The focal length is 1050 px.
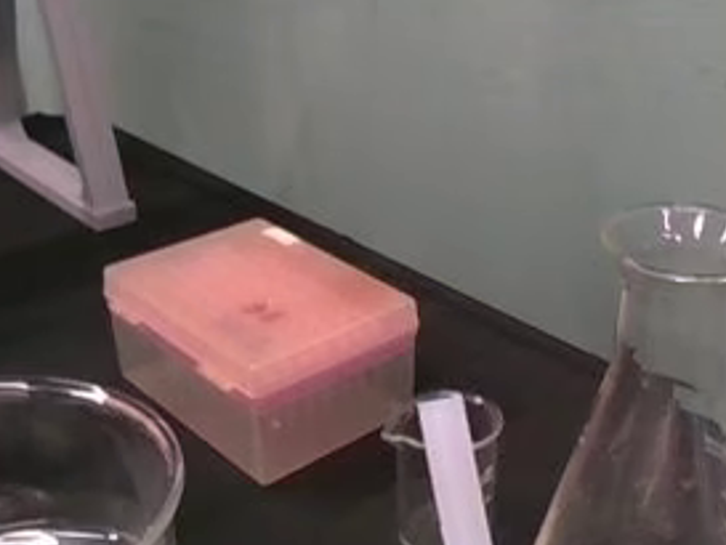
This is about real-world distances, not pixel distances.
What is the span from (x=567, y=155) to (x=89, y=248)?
1.270ft

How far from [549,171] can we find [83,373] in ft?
1.520

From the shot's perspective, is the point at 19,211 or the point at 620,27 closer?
the point at 19,211

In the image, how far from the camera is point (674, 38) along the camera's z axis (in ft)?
2.365

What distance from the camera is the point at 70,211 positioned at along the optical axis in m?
0.682

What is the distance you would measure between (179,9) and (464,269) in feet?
1.645

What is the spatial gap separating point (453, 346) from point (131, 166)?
0.326 meters

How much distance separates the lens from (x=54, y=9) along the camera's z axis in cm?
61.8

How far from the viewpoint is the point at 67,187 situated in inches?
27.01

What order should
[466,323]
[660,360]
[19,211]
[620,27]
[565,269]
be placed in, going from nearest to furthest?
[660,360] → [466,323] → [19,211] → [620,27] → [565,269]

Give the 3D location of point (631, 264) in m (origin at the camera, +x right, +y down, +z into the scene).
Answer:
(0.069, -0.002, 0.263)

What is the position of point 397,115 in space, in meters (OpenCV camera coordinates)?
(0.035, -0.149, 0.994)

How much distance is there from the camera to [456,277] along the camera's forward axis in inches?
39.32

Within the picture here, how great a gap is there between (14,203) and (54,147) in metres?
0.106

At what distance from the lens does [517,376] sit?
0.493 m

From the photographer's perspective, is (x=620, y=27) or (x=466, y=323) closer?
(x=466, y=323)

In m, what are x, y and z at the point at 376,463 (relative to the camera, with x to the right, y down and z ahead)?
(0.007, 0.078, 0.435)

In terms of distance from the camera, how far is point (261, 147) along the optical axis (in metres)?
1.197

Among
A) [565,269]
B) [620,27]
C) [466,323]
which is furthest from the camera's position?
[565,269]

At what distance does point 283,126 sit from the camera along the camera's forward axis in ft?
3.784

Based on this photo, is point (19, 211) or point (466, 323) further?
point (19, 211)

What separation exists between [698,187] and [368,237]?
1.381ft

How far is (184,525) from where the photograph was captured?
0.409 meters
